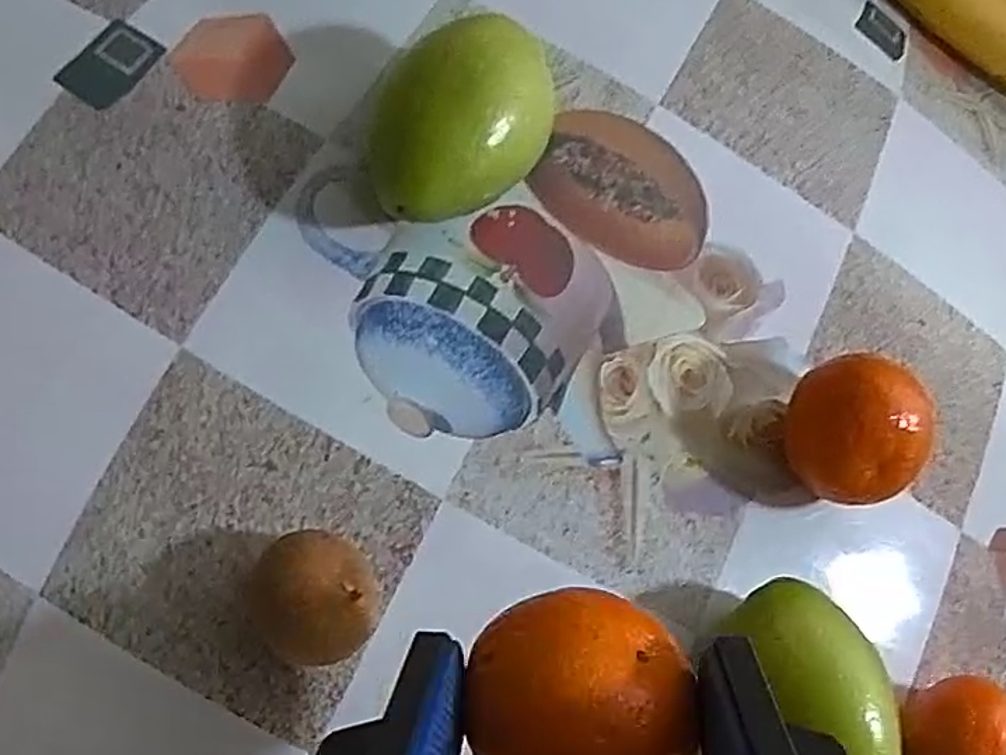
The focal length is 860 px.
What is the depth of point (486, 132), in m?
0.173
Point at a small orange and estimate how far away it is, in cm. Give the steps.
Location: (863, 420)
Opposite edges: (860, 352), (860, 503)
Size in pixels = 503 − 352 = 151 px
Physical size ≈ 3.5 cm
Distance = focal length × physical size ÷ size in pixels = 860 × 3.5 ÷ 151 = 19.9 cm
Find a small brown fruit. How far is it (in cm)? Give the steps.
Location: (311, 591)
Opposite edges: (266, 551), (361, 646)
Size in pixels = √((361 − 266)² + (646 − 551)²) = 134 px
Physical size ≈ 2.5 cm
Distance = focal length × physical size ÷ size in pixels = 860 × 2.5 ÷ 134 = 16.0 cm
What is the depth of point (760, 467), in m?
0.211
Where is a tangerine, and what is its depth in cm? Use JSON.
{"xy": [973, 750], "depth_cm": 17.8}
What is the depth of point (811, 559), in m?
0.211
